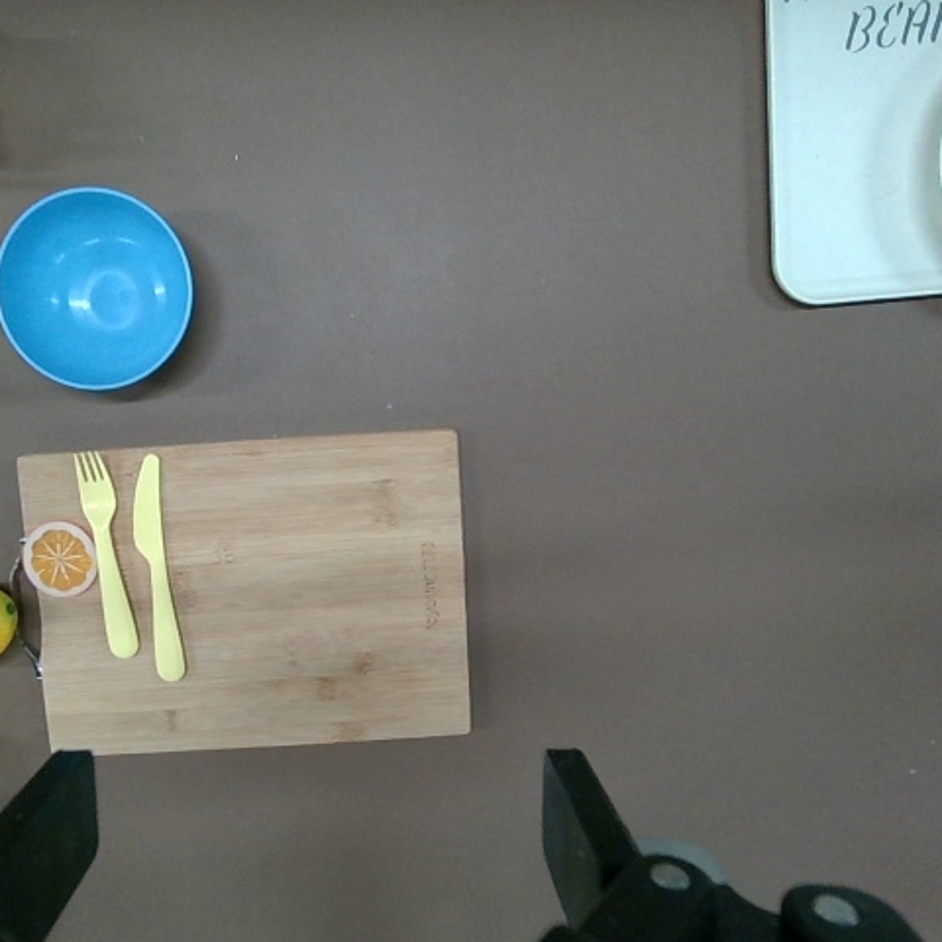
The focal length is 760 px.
With respect to the gripper tips, the lateral displacement of the yellow plastic knife is 15.5cm to the left.
Aligning the fingers with the yellow plastic knife, as seen in the wrist camera, takes a vertical move of 0.3cm up.
